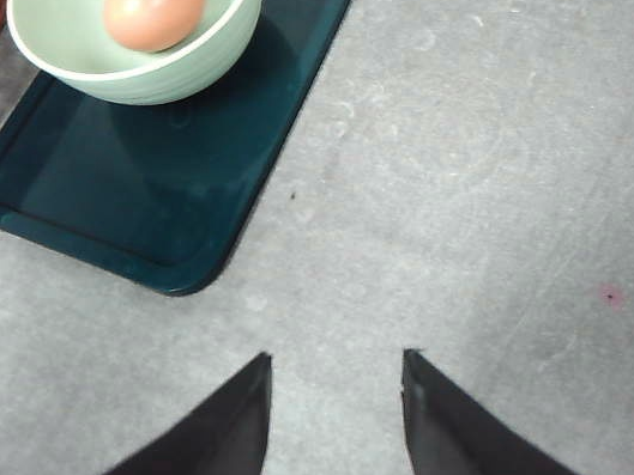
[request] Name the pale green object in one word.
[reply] Bowl
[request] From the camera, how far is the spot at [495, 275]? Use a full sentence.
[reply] The range from the camera to the spot at [495, 275] is 25 centimeters.
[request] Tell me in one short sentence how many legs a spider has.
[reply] A spider has eight legs.
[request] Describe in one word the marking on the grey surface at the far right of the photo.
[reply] Spot
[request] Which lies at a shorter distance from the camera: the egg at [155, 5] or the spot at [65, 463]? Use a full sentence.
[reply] In this photo, of the egg at [155, 5] and the spot at [65, 463], the one closer to the camera is the spot at [65, 463].
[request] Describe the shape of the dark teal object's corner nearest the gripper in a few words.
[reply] Rounded corner
